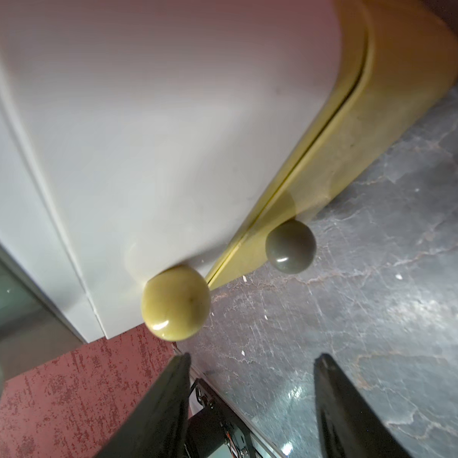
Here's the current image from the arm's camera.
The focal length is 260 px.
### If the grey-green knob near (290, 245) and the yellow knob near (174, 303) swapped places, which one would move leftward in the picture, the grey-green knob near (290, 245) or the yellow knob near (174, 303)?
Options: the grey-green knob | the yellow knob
the grey-green knob

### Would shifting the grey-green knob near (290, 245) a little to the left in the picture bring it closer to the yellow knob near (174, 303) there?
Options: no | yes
yes

